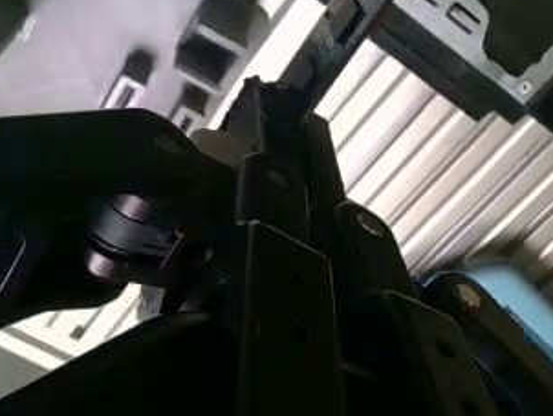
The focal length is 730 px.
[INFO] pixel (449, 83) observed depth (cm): 26.7
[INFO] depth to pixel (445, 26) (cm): 22.4
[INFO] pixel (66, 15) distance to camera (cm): 38.3
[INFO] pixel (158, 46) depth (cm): 39.4
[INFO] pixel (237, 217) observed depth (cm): 10.9
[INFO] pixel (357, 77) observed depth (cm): 41.5
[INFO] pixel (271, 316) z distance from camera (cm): 8.2
